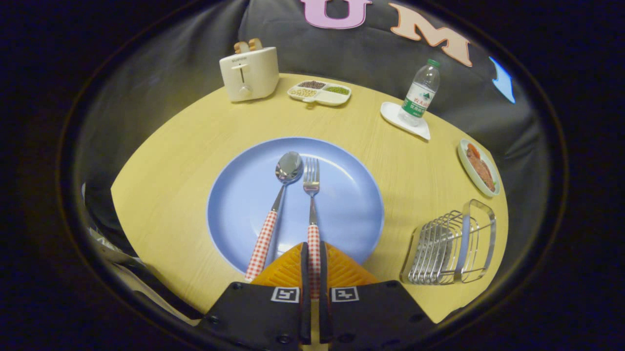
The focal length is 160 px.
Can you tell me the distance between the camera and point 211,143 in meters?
0.27

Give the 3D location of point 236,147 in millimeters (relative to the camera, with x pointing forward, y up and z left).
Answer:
(262, 72, 148)

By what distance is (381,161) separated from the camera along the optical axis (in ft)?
0.85

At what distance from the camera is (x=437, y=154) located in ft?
0.92

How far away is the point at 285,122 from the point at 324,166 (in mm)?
155

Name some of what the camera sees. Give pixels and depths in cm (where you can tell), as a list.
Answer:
- table [170, 161]
- fork [312, 204]: 19.5 cm
- blue plate [244, 195]: 20.0 cm

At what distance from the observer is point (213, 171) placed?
0.23 meters

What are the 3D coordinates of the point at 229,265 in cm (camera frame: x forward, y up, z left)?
(15.6, -12.5, 11.3)

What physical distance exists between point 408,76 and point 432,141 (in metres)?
0.34

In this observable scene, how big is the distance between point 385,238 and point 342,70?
65.9 cm

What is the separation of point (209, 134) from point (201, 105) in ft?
0.79

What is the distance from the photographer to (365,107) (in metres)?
0.36

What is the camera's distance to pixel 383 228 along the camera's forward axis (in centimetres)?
19.4

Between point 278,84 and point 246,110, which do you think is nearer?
point 246,110

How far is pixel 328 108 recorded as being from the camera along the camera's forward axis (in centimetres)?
34.2

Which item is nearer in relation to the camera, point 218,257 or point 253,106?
point 218,257

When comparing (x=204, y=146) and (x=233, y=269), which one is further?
(x=204, y=146)

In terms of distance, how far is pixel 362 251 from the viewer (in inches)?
6.13
